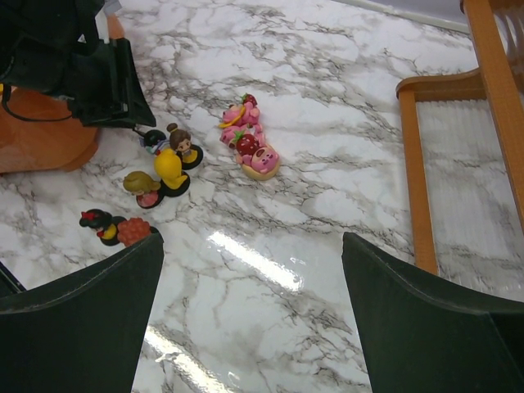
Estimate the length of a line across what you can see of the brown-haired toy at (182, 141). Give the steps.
Actual span ≈ 7.2 cm
Endpoints: (172, 123), (196, 166)
Apparent span = sqrt((196 - 172)^2 + (166 - 123)^2) = 49 px
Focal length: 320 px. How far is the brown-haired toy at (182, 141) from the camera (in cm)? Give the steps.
Distance from the camera = focal length * actual span / apparent span = 320 * 7.2 / 49 = 47.0 cm
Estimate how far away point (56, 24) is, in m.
0.290
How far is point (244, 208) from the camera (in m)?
0.449
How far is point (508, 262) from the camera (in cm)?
35.7
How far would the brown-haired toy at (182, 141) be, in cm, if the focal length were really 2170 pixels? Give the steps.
Distance from the camera = focal length * actual span / apparent span = 2170 * 7.2 / 49 = 318.9 cm
